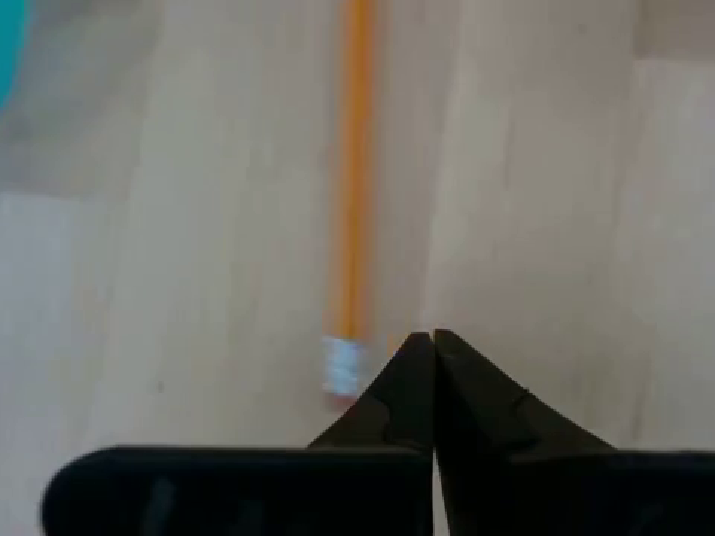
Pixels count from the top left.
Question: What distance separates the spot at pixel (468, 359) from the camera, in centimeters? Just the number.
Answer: 8.8

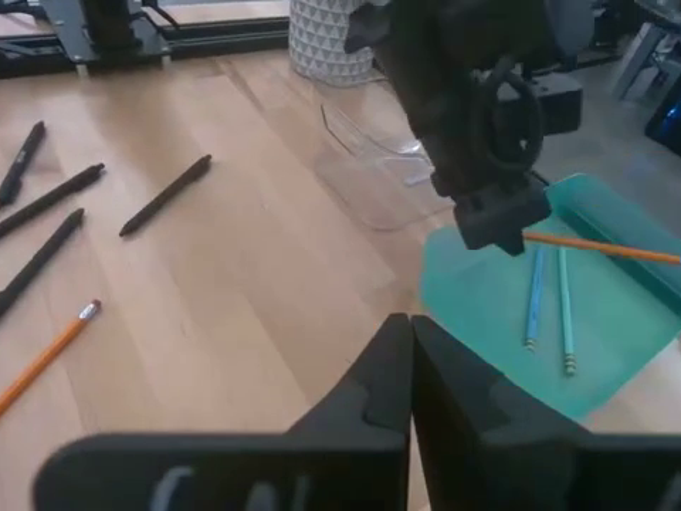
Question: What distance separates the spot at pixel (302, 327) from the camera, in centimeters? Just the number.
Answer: 40.4

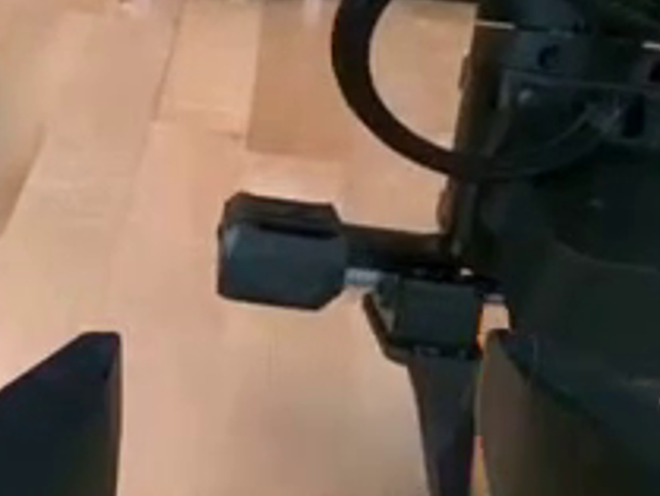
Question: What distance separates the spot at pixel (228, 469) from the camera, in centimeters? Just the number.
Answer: 32.7

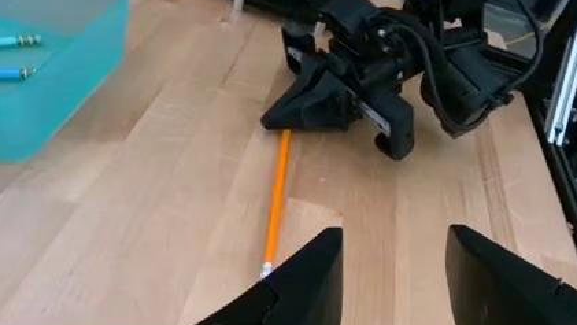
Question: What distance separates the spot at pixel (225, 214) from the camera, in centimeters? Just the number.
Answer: 34.6

